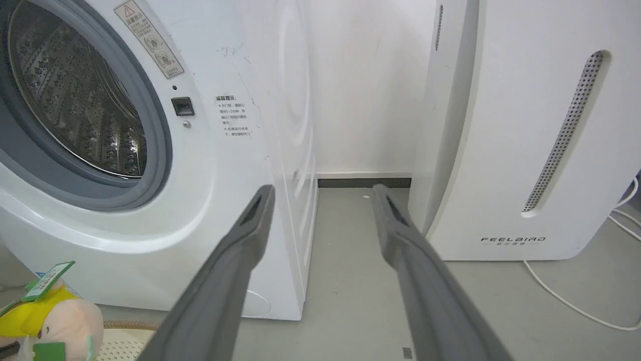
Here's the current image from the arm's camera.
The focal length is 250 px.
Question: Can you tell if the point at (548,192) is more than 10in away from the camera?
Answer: yes

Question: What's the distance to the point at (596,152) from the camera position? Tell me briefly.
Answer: Somewhere near 16.1in.

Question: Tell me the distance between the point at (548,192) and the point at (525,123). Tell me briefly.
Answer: 6.9in

